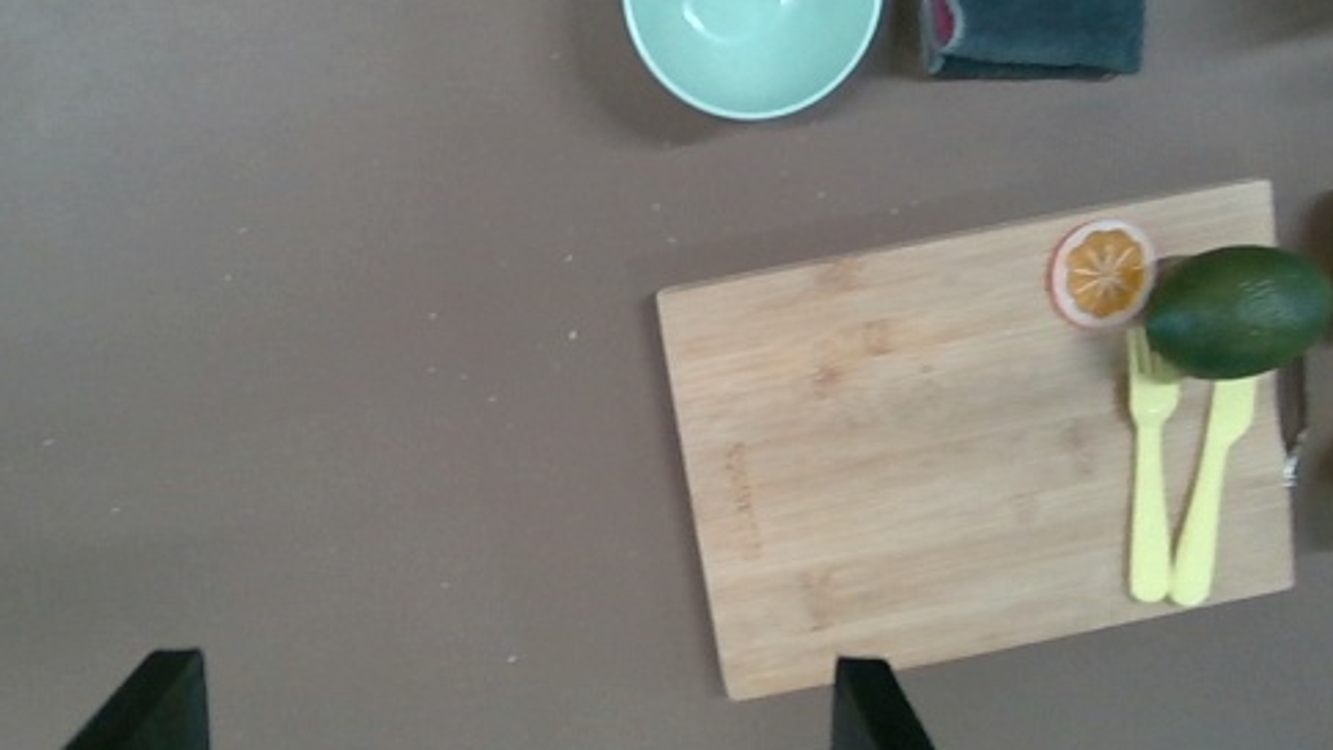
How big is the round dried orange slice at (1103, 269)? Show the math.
Real span ≈ 5.7 cm
Opposite edges: (1103, 221), (1103, 328)
Span in pixels = 328 - 221 = 107 px
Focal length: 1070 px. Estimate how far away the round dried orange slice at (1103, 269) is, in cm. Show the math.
Depth = focal length · real span / span in pixels = 1070 · 5.7 / 107 = 57.0 cm
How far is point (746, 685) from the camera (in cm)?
59.4
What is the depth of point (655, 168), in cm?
55.0
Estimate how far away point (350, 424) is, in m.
0.568
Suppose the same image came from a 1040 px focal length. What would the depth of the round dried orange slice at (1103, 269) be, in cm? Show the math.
Depth = focal length · real span / span in pixels = 1040 · 5.7 / 107 = 55.4 cm
